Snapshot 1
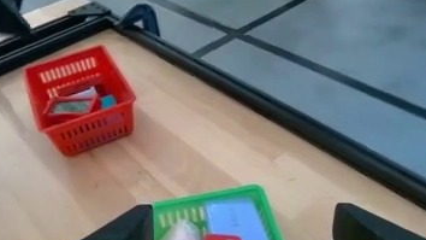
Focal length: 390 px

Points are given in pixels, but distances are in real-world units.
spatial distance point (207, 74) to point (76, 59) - 7.2 inches
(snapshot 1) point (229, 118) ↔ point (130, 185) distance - 6.1 inches
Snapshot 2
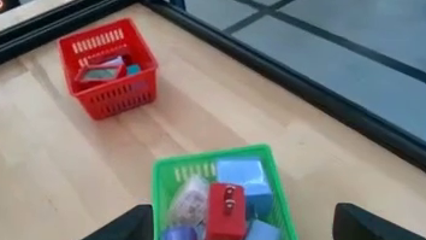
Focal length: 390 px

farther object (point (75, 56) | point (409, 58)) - point (409, 58)
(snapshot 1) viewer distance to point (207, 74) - 22.1 inches
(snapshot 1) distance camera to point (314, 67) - 84.3 inches
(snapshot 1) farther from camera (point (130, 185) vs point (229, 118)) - point (229, 118)
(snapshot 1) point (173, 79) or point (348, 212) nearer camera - point (348, 212)
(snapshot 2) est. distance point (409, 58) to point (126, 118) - 71.9 inches
